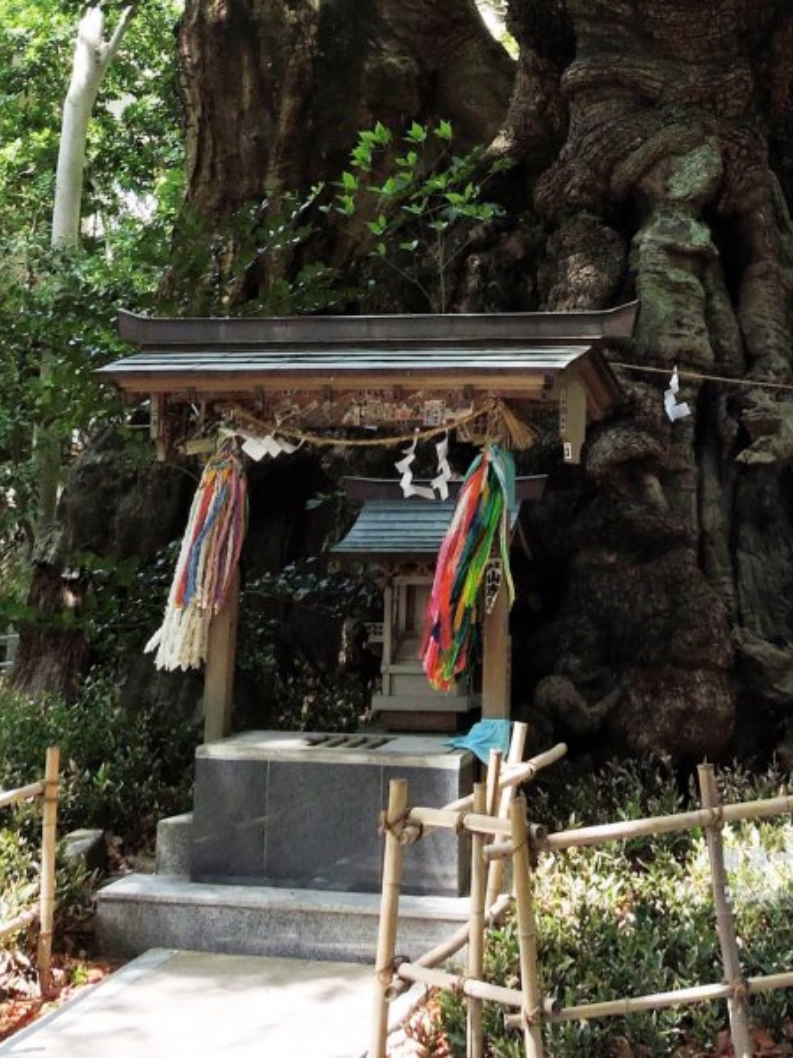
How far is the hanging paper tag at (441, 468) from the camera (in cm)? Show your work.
Edge pixels: (446, 436), (439, 500)
Actual size ≈ 36.3 cm
Size in the image = √((446 − 439)² + (500 − 436)²) = 64 px
Focal length ≈ 1050 px
Distance = focal length × actual size ÷ size in the image = 1050 × 36.3 ÷ 64 = 595.5 cm
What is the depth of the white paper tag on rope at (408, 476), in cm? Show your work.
Edge pixels: (414, 439), (433, 499)
Actual size ≈ 37.5 cm
Size in the image = √((433 − 414)² + (499 − 439)²) = 63 px
Distance = focal length × actual size ÷ size in the image = 1050 × 37.5 ÷ 63 = 625.0 cm
